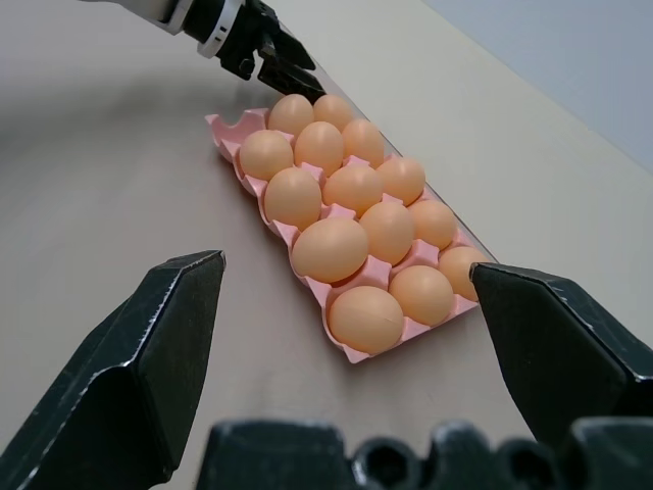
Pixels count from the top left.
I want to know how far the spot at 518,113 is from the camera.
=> It's roughly 568mm from the lens.
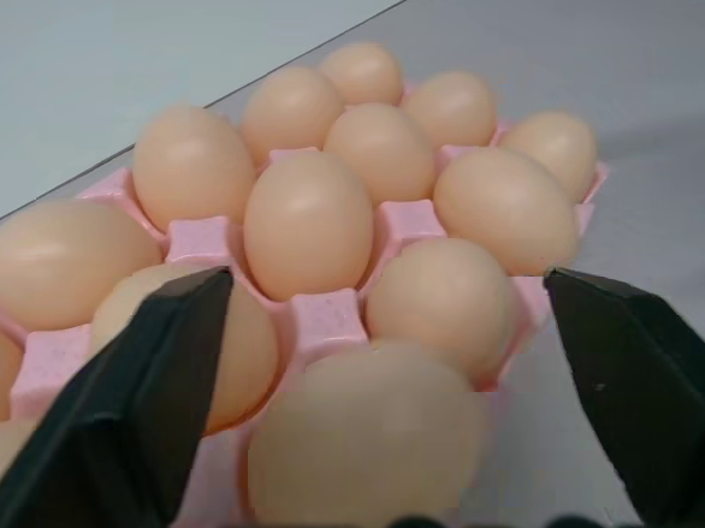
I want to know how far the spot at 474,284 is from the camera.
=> It's roughly 116mm from the lens.
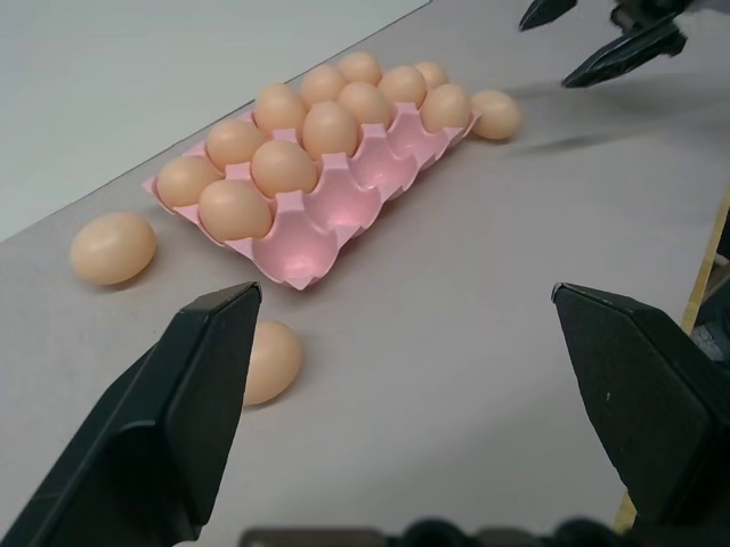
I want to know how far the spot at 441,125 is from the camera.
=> It's roughly 342mm from the lens.
